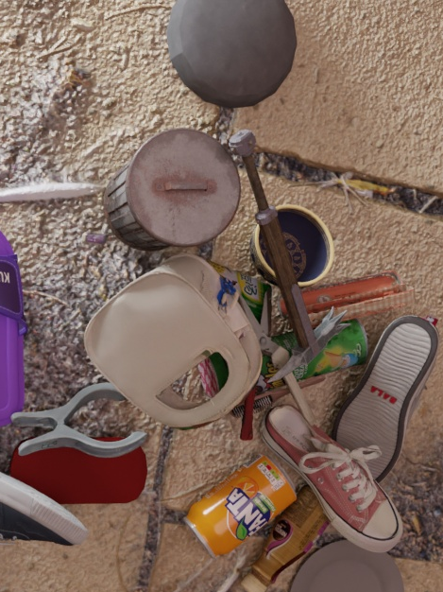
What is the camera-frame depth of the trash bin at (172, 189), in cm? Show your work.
Edges: (106, 189), (240, 189)
Actual size across the line of sight ≈ 16.1 cm
Size in pixels = 240 - 106 = 134 px
Focal length ≈ 870 px
Depth = focal length * actual size / size in pixels = 870 * 16.1 / 134 = 104.5 cm
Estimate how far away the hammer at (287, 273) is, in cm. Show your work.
Edges: (246, 129), (290, 373)
Actual size across the line of sight ≈ 29.0 cm
Size in pixels = sqrt((290 - 246)^2 + (373 - 129)^2) = 248 px
Depth = focal length * actual size / size in pixels = 870 * 29.0 / 248 = 101.7 cm
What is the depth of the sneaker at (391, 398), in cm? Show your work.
Edges: (436, 328), (368, 465)
Actual size across the line of sight ≈ 21.0 cm
Size in pixels = sqrt((436 - 368)^2 + (465 - 328)^2) = 153 px
Depth = focal length * actual size / size in pixels = 870 * 21.0 / 153 = 119.4 cm
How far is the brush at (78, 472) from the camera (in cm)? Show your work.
Edges: (9, 474), (147, 474)
Actual size across the line of sight ≈ 17.8 cm
Size in pixels = 147 - 9 = 138 px
Depth = focal length * actual size / size in pixels = 870 * 17.8 / 138 = 112.2 cm
